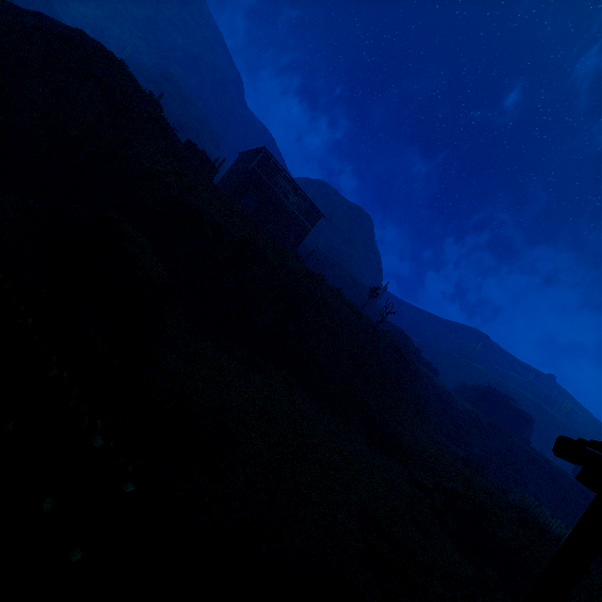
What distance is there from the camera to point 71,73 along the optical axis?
13.6 metres

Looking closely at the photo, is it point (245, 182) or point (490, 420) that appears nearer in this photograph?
point (245, 182)

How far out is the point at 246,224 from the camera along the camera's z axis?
18.8 metres

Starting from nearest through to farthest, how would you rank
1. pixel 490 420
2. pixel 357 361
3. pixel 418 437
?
pixel 418 437
pixel 357 361
pixel 490 420

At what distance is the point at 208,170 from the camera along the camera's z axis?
24.3m

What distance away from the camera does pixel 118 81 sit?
1586 cm

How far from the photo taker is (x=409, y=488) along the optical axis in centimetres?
1137

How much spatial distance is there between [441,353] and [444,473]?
225ft

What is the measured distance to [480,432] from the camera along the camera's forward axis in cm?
3247

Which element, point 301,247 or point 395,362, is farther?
point 301,247

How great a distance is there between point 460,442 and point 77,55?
1603 inches

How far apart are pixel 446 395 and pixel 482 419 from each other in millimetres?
4320

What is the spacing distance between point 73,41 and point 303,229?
944 inches

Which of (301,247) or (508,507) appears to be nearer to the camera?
(508,507)

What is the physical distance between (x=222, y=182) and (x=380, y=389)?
1111 inches

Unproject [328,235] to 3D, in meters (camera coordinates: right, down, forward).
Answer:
(6.06, -14.28, 65.75)

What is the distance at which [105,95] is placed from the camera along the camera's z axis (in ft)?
48.1

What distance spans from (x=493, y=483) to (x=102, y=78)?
3281 cm

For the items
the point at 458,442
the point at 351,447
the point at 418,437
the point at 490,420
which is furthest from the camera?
the point at 490,420

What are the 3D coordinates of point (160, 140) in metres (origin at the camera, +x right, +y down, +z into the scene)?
(-9.02, -10.29, 19.31)

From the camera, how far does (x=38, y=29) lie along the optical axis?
1409 cm

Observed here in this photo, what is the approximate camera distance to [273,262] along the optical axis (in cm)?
1758

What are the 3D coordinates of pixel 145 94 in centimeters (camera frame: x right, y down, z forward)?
(-1000, -1327, 1934)
